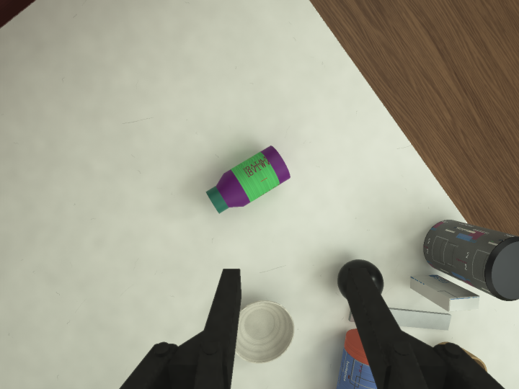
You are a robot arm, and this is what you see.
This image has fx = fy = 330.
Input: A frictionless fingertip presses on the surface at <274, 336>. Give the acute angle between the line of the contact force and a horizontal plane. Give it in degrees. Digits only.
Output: 58
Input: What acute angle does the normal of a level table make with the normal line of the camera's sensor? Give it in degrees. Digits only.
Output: 12
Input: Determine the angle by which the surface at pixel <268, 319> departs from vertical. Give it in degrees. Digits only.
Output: 90
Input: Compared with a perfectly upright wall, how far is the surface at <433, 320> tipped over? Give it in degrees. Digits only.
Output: 90
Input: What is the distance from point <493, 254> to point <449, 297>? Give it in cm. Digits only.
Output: 7
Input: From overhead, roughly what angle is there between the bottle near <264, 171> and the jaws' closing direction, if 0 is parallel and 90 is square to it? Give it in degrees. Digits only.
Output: 29
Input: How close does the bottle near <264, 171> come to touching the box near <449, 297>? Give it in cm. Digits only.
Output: 23
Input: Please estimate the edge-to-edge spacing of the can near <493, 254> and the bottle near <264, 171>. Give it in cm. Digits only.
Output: 22
